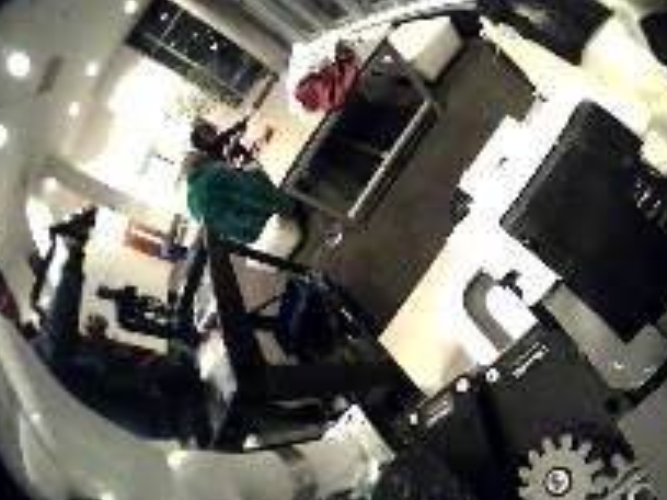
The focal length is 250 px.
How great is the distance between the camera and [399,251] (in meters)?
1.34

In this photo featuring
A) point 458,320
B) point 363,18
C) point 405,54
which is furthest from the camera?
point 363,18

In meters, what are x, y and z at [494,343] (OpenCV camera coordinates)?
(0.198, 0.126, 0.263)

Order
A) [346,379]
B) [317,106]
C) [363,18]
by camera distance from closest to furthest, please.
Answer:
[346,379]
[317,106]
[363,18]

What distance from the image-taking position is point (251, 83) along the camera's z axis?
516.0 cm

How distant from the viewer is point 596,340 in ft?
0.61

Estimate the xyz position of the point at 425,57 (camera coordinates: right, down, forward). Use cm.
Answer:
(55.4, -129.3, 128.6)

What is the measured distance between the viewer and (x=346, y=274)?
1609 millimetres

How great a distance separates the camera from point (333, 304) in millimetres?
1293

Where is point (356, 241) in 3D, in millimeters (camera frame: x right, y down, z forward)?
(147, -52, 1627)

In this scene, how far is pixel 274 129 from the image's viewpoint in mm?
1660

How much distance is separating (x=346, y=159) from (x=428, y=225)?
111.2 cm

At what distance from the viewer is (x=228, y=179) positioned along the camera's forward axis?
181.0cm

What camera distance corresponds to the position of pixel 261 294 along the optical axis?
2.36m

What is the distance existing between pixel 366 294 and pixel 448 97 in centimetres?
143.6

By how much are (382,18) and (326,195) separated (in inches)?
82.15

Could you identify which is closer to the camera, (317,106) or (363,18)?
(317,106)

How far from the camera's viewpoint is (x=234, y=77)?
492.3 cm

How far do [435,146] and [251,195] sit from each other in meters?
1.39

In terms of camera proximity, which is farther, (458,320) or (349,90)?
(349,90)

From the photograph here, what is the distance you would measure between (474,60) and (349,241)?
162.1 cm

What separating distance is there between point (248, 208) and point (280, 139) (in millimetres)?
675

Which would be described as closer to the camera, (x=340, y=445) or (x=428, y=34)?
(x=340, y=445)
